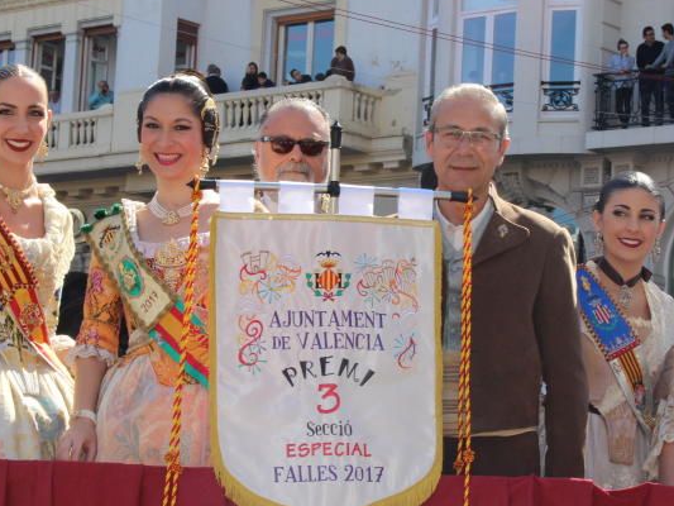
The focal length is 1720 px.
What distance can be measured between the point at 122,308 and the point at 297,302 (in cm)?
98

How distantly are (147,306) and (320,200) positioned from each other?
67 centimetres

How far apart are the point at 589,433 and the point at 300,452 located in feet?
7.98

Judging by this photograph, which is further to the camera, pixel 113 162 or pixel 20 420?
pixel 113 162

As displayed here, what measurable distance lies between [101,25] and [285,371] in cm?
2242

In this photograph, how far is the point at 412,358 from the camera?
471 cm

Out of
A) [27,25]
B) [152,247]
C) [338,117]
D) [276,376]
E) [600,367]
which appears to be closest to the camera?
[276,376]

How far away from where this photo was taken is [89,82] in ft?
88.1

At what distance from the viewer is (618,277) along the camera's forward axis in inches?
272

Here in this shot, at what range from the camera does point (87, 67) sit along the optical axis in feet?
88.0

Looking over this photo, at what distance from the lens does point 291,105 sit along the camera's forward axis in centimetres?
574

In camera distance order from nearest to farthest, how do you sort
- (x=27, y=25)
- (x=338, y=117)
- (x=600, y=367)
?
1. (x=600, y=367)
2. (x=338, y=117)
3. (x=27, y=25)

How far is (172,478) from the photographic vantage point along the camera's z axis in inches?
181

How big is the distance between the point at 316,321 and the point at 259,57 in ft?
68.7

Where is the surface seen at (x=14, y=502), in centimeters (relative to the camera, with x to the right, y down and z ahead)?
(-87, 68, 468)

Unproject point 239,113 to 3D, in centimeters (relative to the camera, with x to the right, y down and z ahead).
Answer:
(-137, -197, 2428)

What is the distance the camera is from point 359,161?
78.1ft

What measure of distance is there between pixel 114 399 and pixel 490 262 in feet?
4.04

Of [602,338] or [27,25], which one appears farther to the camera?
[27,25]

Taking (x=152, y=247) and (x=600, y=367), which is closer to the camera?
(x=152, y=247)

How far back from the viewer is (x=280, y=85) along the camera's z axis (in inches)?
978

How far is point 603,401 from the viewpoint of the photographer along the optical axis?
22.1ft

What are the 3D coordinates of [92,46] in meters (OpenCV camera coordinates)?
(-3.79, -3.21, 26.86)
